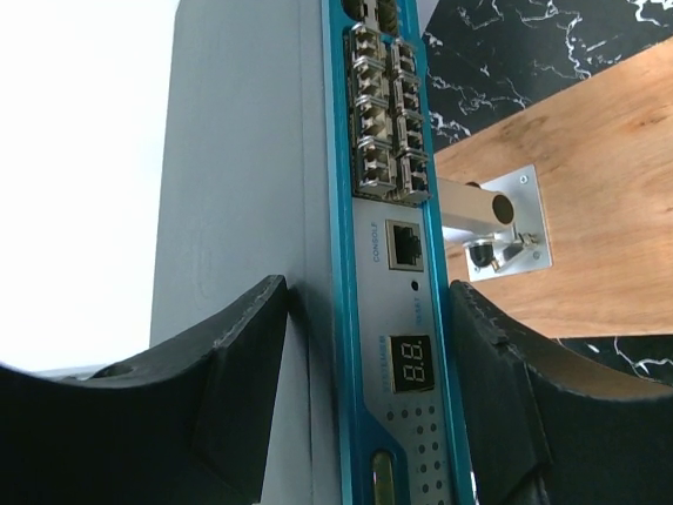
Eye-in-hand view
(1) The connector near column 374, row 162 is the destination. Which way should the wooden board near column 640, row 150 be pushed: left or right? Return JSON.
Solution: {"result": "left"}
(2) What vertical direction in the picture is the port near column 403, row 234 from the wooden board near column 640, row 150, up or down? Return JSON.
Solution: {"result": "down"}
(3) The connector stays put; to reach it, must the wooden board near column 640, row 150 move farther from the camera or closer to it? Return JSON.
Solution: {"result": "closer"}
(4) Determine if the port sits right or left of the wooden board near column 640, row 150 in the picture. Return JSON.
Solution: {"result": "left"}
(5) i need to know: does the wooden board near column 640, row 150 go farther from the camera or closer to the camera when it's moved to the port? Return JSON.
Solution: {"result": "closer"}
